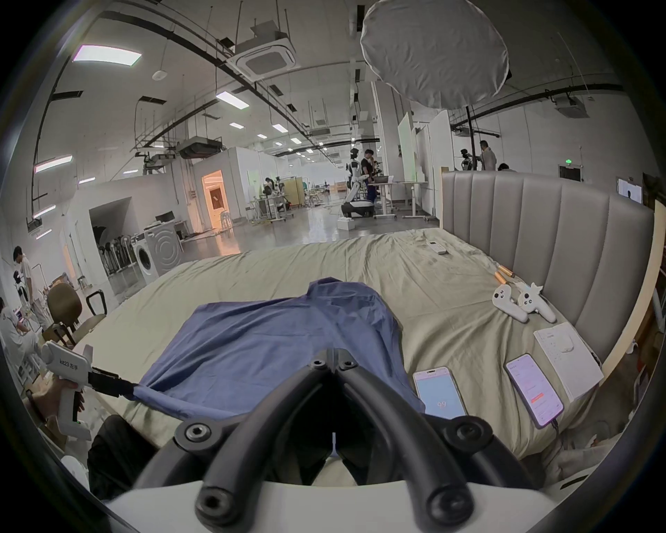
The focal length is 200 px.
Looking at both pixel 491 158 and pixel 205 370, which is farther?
pixel 491 158

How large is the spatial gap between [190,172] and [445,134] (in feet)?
27.677

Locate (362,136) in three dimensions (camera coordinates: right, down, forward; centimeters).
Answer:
(110.4, -493.5, 640.3)

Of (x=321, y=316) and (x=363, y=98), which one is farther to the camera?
(x=363, y=98)

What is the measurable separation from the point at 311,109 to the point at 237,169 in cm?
390.1

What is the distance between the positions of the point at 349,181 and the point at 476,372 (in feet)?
14.593

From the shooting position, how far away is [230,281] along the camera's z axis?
0.810 m

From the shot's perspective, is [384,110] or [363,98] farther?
[363,98]

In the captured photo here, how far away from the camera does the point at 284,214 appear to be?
6.242 metres

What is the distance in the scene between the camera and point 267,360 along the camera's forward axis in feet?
1.278

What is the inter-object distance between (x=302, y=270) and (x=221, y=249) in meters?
3.729

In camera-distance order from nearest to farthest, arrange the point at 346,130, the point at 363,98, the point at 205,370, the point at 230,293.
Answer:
1. the point at 205,370
2. the point at 230,293
3. the point at 363,98
4. the point at 346,130

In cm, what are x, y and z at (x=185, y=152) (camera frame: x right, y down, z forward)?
(-521.4, -400.0, 485.1)

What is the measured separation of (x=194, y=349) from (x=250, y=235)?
456.9 centimetres

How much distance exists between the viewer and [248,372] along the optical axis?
35.7cm

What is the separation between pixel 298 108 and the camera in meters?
6.303

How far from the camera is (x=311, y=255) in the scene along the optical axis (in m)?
0.960

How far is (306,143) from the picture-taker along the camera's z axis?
677.4cm

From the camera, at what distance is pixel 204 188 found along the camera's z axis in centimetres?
626.6

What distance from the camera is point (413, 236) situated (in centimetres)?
102.8

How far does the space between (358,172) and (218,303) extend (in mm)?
4004

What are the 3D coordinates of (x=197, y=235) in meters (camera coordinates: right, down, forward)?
(-4.955, -1.122, 6.014)

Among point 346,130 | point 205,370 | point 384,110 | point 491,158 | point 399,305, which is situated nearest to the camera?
point 205,370
